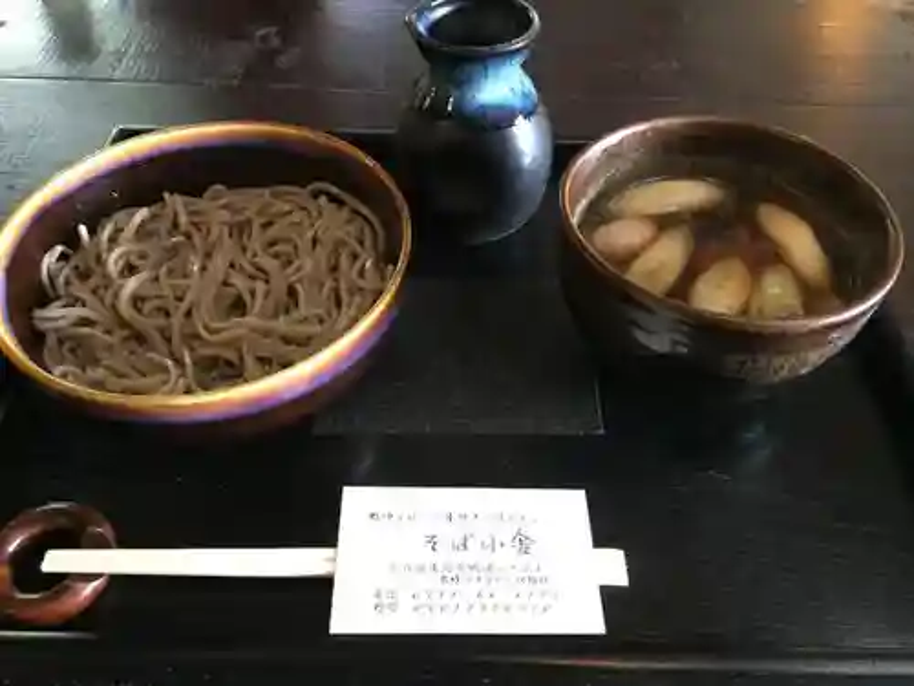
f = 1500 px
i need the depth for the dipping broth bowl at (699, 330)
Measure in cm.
Around 57.2 cm.
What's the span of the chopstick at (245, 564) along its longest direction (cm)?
21.8 cm end to end.
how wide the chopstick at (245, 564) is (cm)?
Best guess: 0.8 cm.
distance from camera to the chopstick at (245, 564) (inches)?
22.1 in or so.
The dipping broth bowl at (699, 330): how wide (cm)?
Roughly 13.6 cm.
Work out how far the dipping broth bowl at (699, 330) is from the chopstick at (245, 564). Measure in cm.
Estimated: 19.3 cm.
